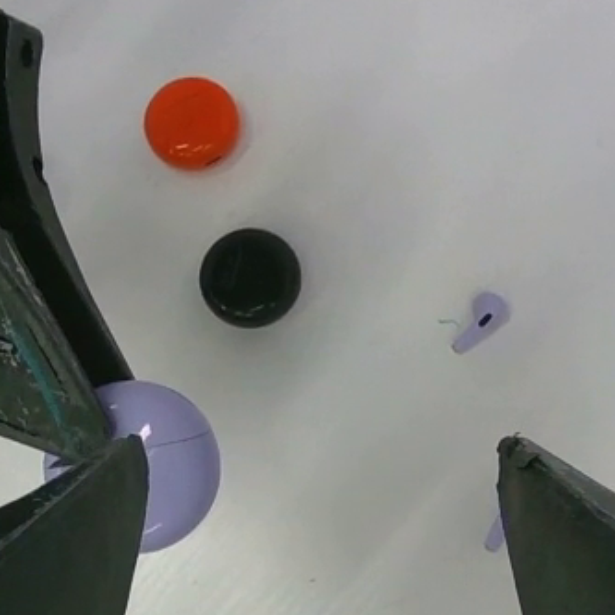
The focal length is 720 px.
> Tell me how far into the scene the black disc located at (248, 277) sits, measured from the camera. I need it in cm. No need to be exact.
34 cm
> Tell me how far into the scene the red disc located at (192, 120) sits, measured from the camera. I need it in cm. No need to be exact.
36 cm
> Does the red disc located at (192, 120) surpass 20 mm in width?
Yes
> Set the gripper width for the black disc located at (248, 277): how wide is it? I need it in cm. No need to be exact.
5 cm
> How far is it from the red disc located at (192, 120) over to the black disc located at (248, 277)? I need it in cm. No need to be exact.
9 cm
